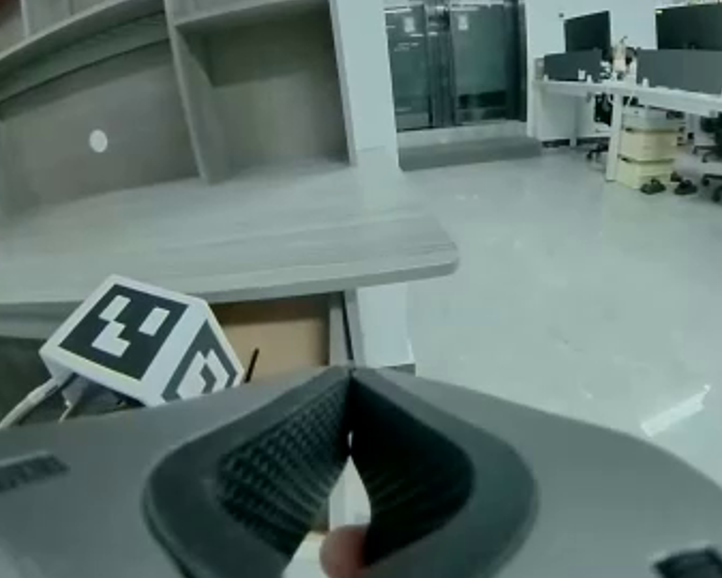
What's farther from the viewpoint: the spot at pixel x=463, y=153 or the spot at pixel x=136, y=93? the spot at pixel x=463, y=153
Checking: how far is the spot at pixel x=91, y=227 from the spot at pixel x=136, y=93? 32 cm
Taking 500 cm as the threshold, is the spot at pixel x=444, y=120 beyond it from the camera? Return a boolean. false
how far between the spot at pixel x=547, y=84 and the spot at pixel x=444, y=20 116 cm
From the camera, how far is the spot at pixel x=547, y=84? 231 cm
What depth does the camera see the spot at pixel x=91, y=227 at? 38 cm
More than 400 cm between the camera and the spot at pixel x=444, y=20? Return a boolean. false
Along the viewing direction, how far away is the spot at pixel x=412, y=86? 270 cm
